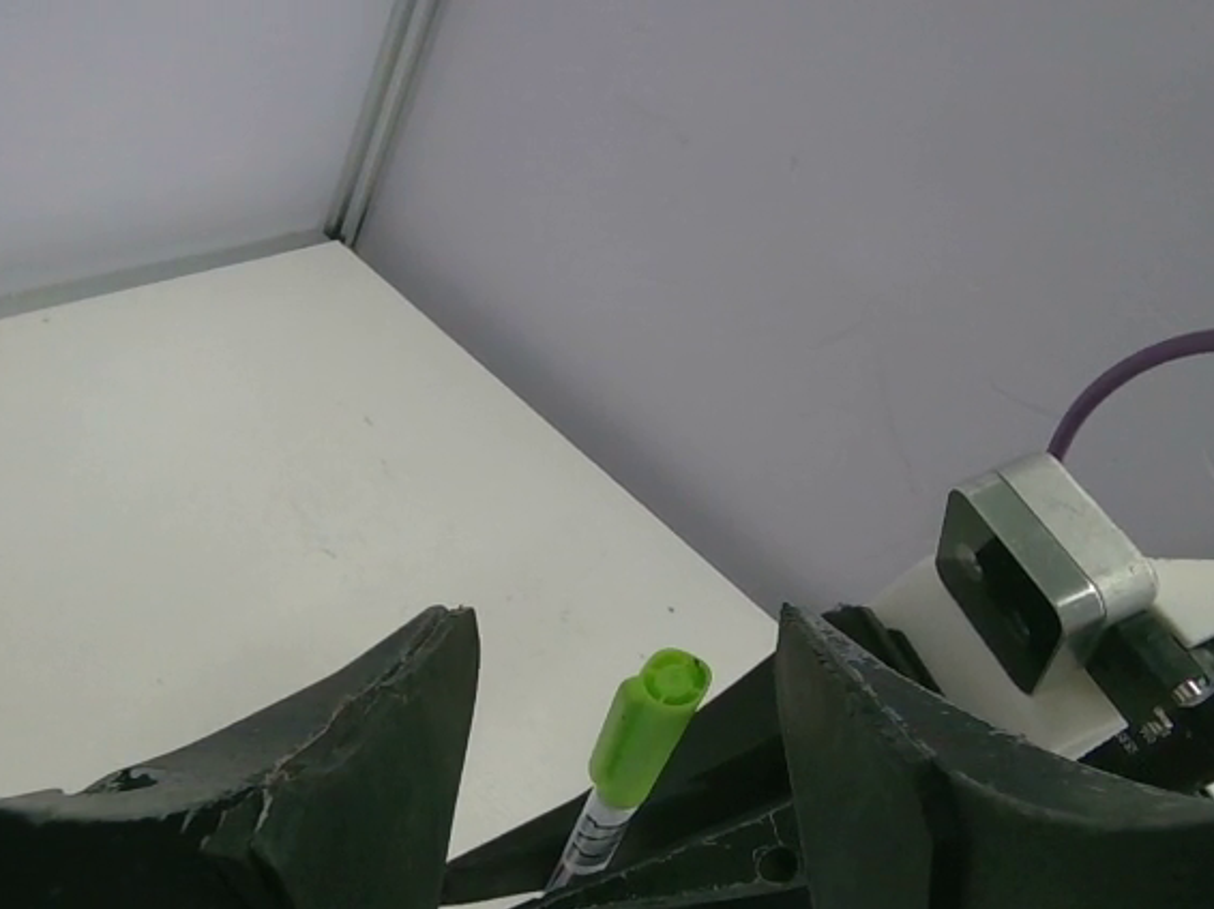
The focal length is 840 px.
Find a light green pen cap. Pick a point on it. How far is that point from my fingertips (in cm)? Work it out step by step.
Where the fingertips would meet: at (623, 625), depth ≈ 14.9 cm
Light green pen cap: at (653, 708), depth ≈ 14.5 cm
Ahead = object depth - fingertip depth = 14.5 - 14.9 = -0.4 cm
Right of the fingertips ≈ 0.5 cm
Down from the fingertips ≈ 1.4 cm
Straight-line distance = √(ahead² + right² + down²) = √((-0.4)² + 0.5² + 1.4²) = 1.5 cm
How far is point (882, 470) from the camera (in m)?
0.738
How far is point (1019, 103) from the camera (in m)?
0.572
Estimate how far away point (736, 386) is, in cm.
77.2
